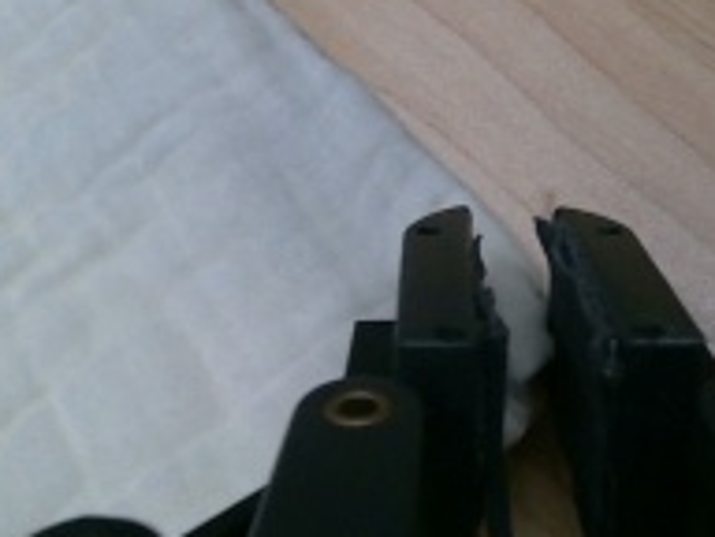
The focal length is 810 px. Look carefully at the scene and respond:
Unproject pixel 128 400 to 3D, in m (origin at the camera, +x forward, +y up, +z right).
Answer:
(0.106, -0.016, -0.028)

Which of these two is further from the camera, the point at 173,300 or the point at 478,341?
the point at 173,300

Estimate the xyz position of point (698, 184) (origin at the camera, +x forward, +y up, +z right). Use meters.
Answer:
(0.117, 0.013, 0.051)

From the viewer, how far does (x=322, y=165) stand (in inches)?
4.28

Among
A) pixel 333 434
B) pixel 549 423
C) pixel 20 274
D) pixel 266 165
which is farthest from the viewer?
pixel 20 274

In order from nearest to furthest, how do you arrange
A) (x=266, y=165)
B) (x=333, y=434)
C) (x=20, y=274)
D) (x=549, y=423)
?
(x=333, y=434)
(x=549, y=423)
(x=266, y=165)
(x=20, y=274)

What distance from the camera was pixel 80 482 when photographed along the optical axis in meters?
0.10

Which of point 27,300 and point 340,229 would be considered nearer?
point 340,229

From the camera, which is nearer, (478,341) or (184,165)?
(478,341)

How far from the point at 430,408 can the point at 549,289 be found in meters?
0.03

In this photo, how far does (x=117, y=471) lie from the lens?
0.10 metres

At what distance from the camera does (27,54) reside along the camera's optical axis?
14.9cm

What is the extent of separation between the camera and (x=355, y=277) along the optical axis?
0.323 ft

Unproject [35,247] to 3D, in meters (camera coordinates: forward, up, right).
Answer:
(0.122, 0.003, -0.046)

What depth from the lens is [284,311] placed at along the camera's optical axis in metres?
0.10

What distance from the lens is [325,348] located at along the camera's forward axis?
0.313 feet

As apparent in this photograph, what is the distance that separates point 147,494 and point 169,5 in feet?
0.30

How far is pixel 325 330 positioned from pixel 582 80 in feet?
0.21

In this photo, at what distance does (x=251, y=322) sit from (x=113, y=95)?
62 mm

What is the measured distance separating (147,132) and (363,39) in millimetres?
40

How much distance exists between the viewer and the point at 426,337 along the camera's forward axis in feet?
0.24

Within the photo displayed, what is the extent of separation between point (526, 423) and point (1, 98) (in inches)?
4.29

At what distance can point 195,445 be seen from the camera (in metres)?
0.09
